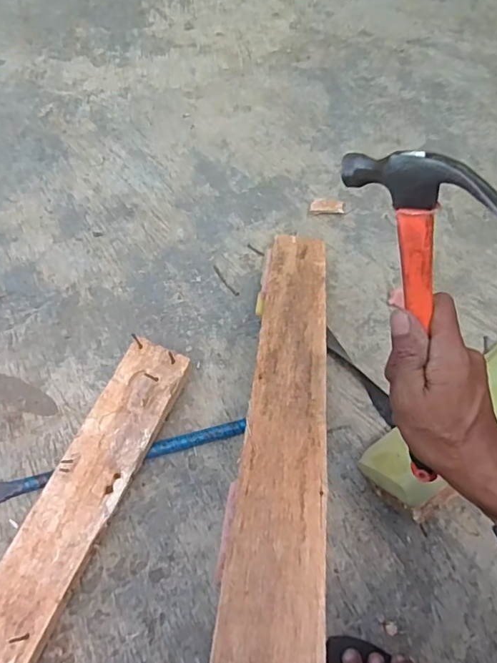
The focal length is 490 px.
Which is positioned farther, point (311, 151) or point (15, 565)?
point (311, 151)

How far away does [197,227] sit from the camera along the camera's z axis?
76.0cm

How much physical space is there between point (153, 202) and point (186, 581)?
532 millimetres

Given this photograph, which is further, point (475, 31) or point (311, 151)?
point (475, 31)

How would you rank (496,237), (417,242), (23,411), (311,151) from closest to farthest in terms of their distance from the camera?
(417,242), (23,411), (496,237), (311,151)

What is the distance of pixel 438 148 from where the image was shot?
813mm

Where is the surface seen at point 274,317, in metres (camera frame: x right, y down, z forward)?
(0.032, -0.017, 0.583)

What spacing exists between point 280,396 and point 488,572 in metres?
0.323

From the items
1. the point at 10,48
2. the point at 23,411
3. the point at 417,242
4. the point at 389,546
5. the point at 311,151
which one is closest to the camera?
the point at 417,242

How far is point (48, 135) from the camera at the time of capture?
0.833 meters

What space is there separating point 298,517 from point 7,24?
1.021 metres

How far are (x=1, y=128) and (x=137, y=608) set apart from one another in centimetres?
75.9

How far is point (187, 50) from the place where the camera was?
3.008ft

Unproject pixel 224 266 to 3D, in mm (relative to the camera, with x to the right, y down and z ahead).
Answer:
(-34, -98, 732)

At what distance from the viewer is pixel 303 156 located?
2.667 feet

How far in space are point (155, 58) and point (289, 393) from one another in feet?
2.406

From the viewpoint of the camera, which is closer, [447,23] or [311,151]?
[311,151]

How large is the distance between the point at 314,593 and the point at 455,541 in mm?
290

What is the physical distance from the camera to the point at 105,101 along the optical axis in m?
0.864

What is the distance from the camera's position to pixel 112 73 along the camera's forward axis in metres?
0.891

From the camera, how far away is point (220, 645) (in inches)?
13.57

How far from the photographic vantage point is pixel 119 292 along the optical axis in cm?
72.0

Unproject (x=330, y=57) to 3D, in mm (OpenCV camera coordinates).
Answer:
(157, -526, 913)
